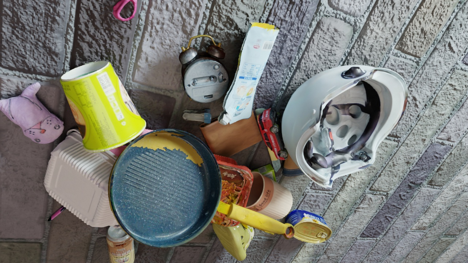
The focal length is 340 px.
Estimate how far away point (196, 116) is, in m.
0.650
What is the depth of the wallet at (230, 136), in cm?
71.0
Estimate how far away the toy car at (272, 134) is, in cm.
70.3
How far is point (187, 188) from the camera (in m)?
0.558
